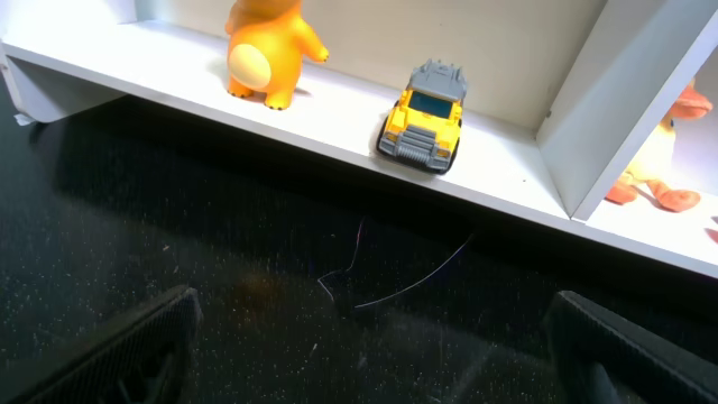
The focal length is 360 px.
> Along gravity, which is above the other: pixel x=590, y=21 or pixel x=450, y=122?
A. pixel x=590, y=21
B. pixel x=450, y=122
A.
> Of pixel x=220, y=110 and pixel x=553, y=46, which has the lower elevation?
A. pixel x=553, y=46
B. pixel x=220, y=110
B.
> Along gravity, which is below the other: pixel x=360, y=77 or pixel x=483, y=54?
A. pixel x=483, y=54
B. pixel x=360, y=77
B.
